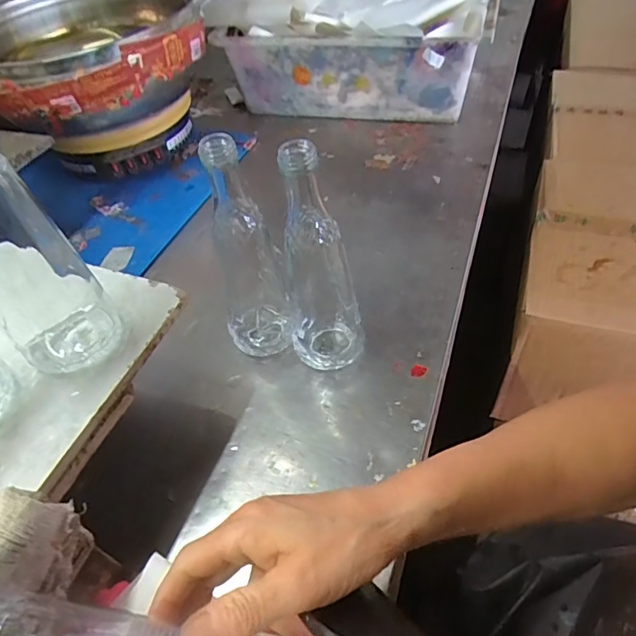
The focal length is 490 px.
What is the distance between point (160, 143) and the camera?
71.2cm

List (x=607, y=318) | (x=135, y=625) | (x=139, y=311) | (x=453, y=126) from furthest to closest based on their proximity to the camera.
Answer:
1. (x=453, y=126)
2. (x=607, y=318)
3. (x=139, y=311)
4. (x=135, y=625)

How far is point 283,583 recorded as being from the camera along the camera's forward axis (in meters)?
0.22

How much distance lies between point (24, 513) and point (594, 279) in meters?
0.61

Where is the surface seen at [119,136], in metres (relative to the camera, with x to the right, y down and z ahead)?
(-0.277, -0.253, 0.687)

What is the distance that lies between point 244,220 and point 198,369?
16.6 centimetres

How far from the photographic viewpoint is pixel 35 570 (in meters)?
0.26

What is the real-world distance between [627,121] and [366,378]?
785 millimetres

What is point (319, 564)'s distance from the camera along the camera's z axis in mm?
227

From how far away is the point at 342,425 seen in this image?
428 mm

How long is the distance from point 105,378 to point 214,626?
186 mm

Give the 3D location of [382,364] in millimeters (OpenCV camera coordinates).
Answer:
(62, 44, 471)

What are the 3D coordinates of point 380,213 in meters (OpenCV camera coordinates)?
(0.079, -0.131, 0.619)

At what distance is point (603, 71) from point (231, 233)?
1.03 meters

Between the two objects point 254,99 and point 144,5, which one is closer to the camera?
point 144,5

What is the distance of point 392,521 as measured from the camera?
0.24m

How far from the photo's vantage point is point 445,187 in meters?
0.66

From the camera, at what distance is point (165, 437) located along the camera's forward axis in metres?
0.70

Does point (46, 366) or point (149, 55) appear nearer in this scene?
point (46, 366)

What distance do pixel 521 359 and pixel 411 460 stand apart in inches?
11.88

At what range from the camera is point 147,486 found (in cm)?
68.4

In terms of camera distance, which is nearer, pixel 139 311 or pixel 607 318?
pixel 139 311

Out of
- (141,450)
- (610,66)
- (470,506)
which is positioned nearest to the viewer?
(470,506)
